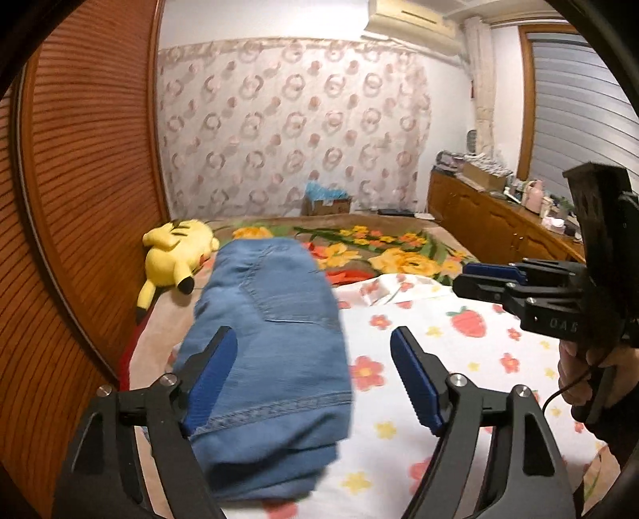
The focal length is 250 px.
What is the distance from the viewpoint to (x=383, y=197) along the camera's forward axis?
203.2cm

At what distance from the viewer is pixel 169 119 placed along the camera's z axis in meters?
1.425

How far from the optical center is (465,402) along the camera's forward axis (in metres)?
0.057

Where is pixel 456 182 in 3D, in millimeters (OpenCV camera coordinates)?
(1168, -696, 1666)

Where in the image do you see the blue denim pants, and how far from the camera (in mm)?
(272, 343), 208 mm

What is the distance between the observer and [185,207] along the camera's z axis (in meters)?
1.849

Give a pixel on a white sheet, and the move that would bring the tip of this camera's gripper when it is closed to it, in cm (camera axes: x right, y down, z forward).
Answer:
(469,350), offset (24.1, 9.1, 17.9)

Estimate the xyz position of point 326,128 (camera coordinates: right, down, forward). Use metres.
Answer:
(0.109, -1.095, 1.710)

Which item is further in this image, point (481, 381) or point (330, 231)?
point (330, 231)

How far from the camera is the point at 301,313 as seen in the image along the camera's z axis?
0.783 feet

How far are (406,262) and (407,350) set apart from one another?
1.017 m

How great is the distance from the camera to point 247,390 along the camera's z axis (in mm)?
175

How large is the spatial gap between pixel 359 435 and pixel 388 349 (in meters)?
0.134

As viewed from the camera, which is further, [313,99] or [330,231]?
[313,99]

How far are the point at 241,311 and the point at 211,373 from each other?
15.4 centimetres

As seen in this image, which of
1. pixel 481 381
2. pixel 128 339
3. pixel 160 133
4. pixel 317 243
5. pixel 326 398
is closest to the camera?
pixel 326 398

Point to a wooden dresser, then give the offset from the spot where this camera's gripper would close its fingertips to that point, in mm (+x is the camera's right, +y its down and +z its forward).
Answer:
[491,224], offset (1232, -340, 1217)

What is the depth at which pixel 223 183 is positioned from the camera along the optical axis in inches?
70.78

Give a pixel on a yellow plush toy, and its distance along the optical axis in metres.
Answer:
(176, 252), 0.756 metres

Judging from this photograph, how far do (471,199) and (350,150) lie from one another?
3.399 ft

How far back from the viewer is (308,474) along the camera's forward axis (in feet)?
0.548
